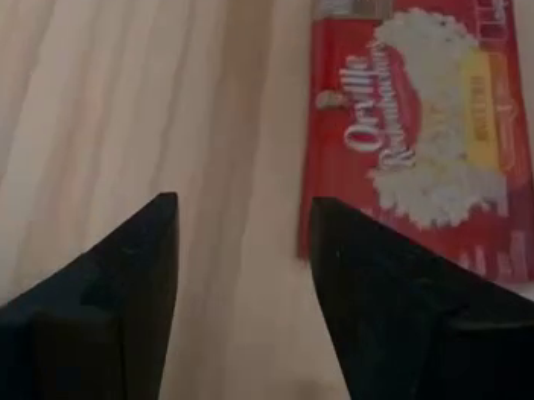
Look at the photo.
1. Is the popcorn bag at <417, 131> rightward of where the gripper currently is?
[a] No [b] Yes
b
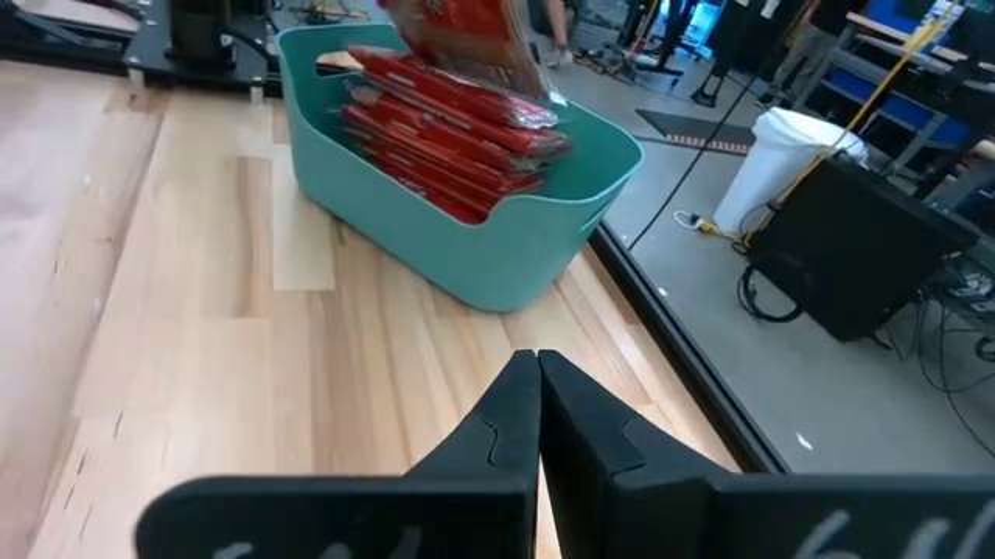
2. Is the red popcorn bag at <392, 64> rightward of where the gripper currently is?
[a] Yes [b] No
b
